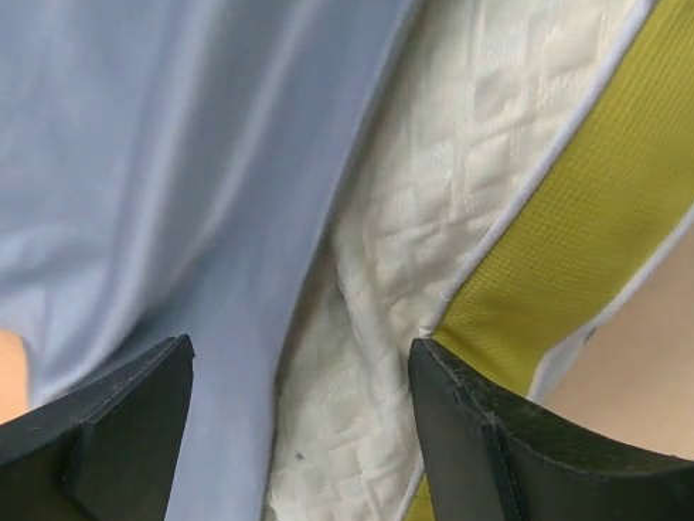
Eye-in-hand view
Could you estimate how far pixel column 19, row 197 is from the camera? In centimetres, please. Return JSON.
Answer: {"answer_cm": 34.0}
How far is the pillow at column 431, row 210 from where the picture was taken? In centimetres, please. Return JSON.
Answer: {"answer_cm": 13.4}
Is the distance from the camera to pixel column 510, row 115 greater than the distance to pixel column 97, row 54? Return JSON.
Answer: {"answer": false}
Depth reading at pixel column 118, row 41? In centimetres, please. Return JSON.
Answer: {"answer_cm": 30.3}
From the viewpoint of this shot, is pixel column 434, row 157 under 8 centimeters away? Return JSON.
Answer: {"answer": false}
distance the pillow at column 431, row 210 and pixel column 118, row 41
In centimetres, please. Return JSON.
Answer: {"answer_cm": 24.8}
